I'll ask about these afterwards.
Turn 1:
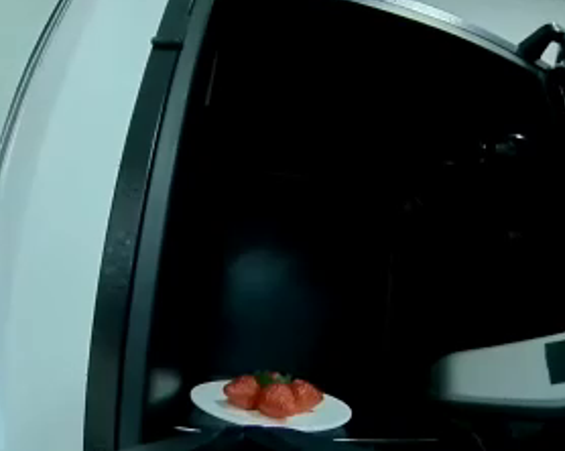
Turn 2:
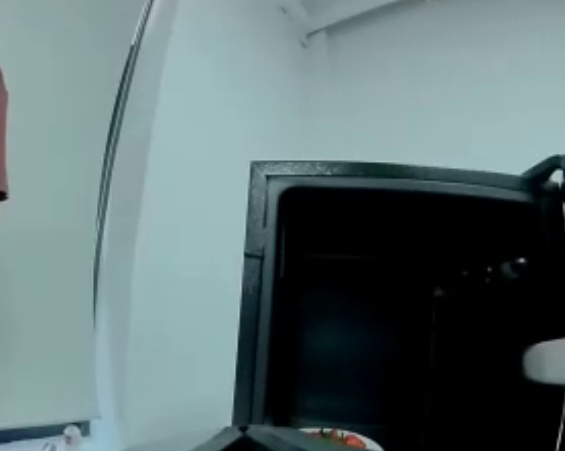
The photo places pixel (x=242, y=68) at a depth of 1.322 m.
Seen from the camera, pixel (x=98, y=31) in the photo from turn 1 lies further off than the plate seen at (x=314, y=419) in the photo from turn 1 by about 0.501 m.
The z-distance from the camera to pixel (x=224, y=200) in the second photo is 1.094 m.
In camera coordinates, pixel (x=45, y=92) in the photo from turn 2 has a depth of 0.779 m.
